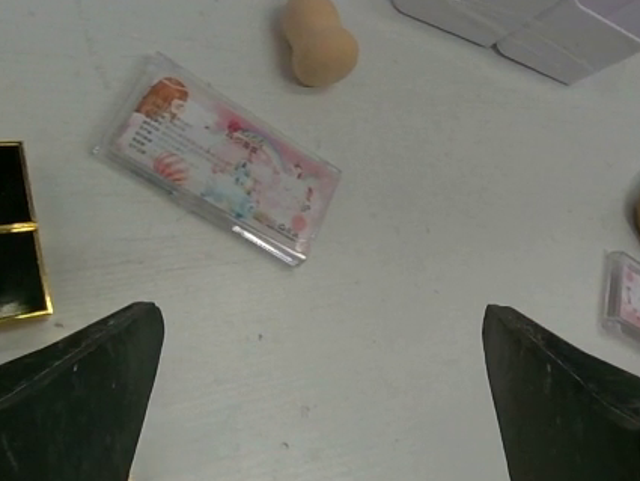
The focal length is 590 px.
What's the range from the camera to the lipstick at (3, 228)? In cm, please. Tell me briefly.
24.0 centimetres from the camera.
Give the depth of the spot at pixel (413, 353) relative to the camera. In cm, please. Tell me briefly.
I'd say 34.7 centimetres.
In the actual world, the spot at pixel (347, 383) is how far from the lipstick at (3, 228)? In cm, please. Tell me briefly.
I get 18.3 centimetres.
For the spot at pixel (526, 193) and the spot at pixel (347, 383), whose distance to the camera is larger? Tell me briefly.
The more distant is the spot at pixel (526, 193).
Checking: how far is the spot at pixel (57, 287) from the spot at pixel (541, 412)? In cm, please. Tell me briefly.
Estimated: 22.4 centimetres.
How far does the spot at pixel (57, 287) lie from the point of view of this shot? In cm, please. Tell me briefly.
Roughly 26.5 centimetres.
